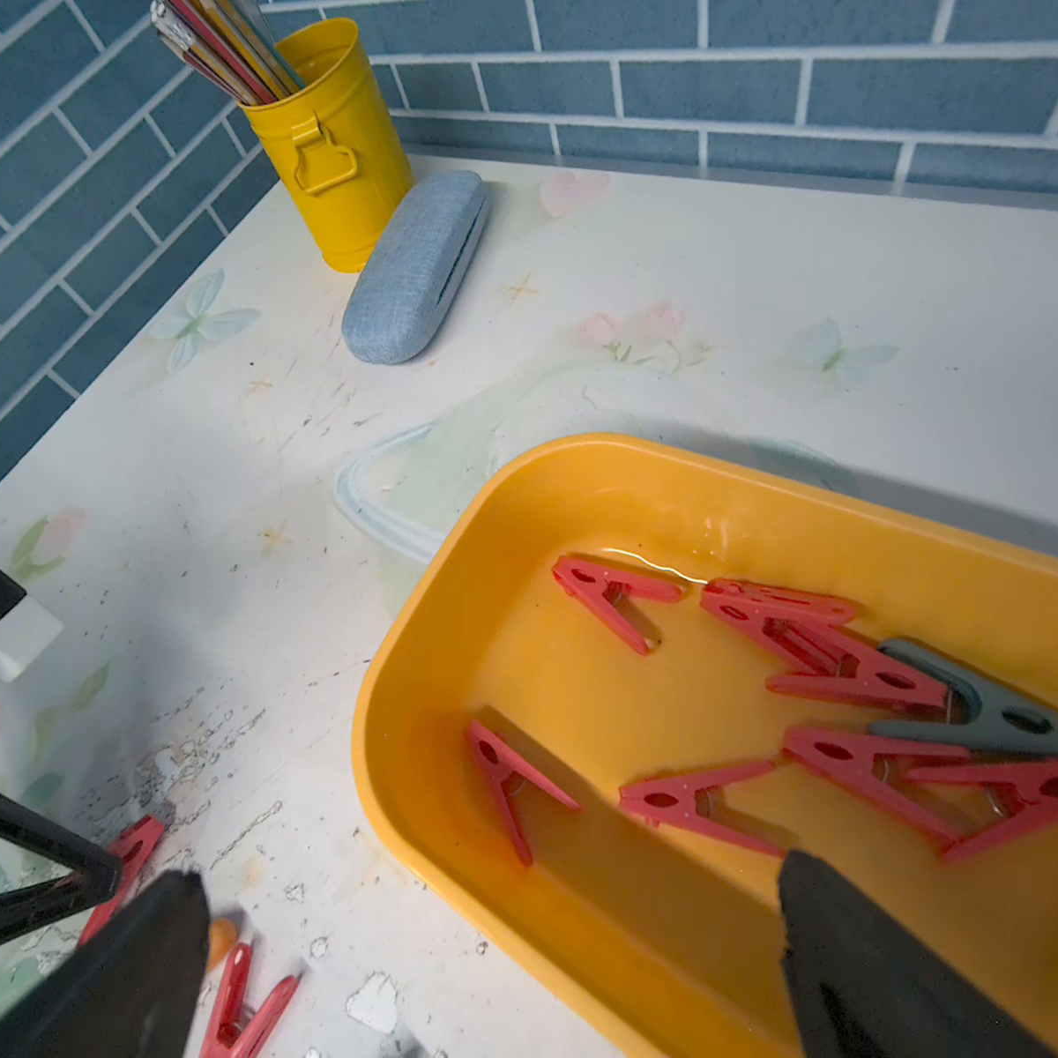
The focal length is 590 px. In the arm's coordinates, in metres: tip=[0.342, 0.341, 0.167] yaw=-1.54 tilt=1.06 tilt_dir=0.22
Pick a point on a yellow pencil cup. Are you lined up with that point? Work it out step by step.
Yellow pencil cup: at (329, 134)
Spot straight below the gripper: (603, 927)
Gap right in the picture ≈ -0.121 m
Gap up in the picture ≈ 0.405 m
Picture right, in the arm's axes = (cos(yaw), sin(yaw)) = (cos(-1.54), sin(-1.54)) = (0.031, -1.000)
Picture up, in the arm's axes = (-sin(yaw), cos(yaw)) = (1.000, 0.031)
Move = gap right × picture right + gap up × picture up = -0.121 × (0.031, -1.000) + 0.405 × (1.000, 0.031) = (0.401, 0.134) m
New position = tip + move = (0.342, 0.341) + (0.401, 0.134) = (0.743, 0.475) m
Distance to move = √(0.401² + 0.134²) = 0.423 m
Lined up (within 0.02 m)? 0.423 ≥ 0.02, so no
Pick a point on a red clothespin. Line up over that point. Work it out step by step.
Red clothespin: at (499, 762)
Spot straight below the gripper: (603, 927)
Gap right in the picture ≈ -0.036 m
Gap up in the picture ≈ 0.054 m
Picture right, in the arm's axes = (cos(yaw), sin(yaw)) = (cos(-1.54), sin(-1.54)) = (0.031, -1.000)
Picture up, in the arm's axes = (-sin(yaw), cos(yaw)) = (1.000, 0.031)
Move = gap right × picture right + gap up × picture up = -0.036 × (0.031, -1.000) + 0.054 × (1.000, 0.031) = (0.053, 0.038) m
New position = tip + move = (0.342, 0.341) + (0.053, 0.038) = (0.395, 0.379) m
Distance to move = √(0.053² + 0.038²) = 0.065 m
Lined up before the move (within 0.02 m)? 0.065 ≥ 0.02, so no
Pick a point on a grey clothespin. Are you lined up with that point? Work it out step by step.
Grey clothespin: at (1005, 721)
Spot straight below the gripper: (603, 927)
Gap right in the picture ≈ 0.144 m
Gap up in the picture ≈ 0.058 m
Picture right, in the arm's axes = (cos(yaw), sin(yaw)) = (cos(-1.54), sin(-1.54)) = (0.031, -1.000)
Picture up, in the arm's axes = (-sin(yaw), cos(yaw)) = (1.000, 0.031)
Move = gap right × picture right + gap up × picture up = 0.144 × (0.031, -1.000) + 0.058 × (1.000, 0.031) = (0.062, -0.142) m
New position = tip + move = (0.342, 0.341) + (0.062, -0.142) = (0.404, 0.199) m
Distance to move = √(0.062² + (-0.142)²) = 0.155 m
Lined up (within 0.02 m)? 0.155 ≥ 0.02, so no
